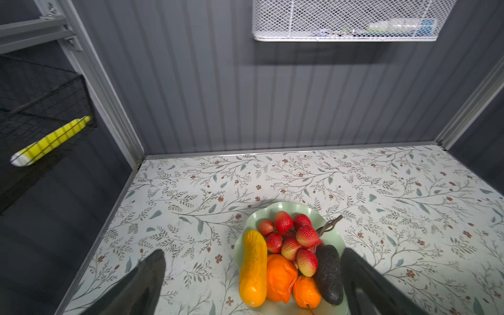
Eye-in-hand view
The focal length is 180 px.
Prompt: Which of the mint-green fruit bowl @ x=331, y=237 and the orange @ x=282, y=271 has the smaller distance to the fingertips?
Response: the orange

